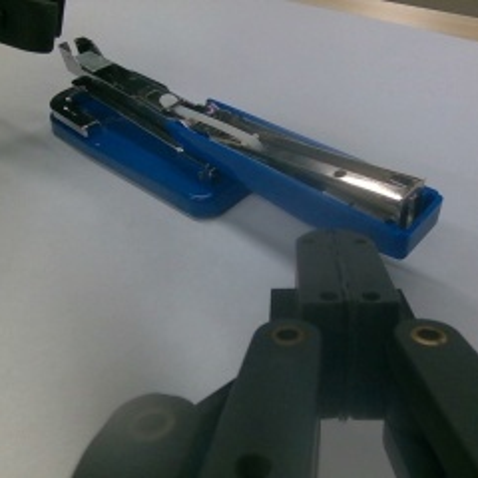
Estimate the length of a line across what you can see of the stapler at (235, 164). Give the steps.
Actual size ~ 4.3 cm
Opposite edges: (214, 216), (254, 119)
Apparent size = sqrt((254 - 214)**2 + (216 - 119)**2) = 105 px
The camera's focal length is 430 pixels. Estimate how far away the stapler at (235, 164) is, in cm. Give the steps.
Depth = focal length * actual size / apparent size = 430 * 4.3 / 105 = 17.6 cm
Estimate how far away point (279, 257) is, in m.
0.17
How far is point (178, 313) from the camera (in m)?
0.15
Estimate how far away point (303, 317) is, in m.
0.08
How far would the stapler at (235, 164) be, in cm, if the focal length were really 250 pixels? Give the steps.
Depth = focal length * actual size / apparent size = 250 * 4.3 / 105 = 10.2 cm
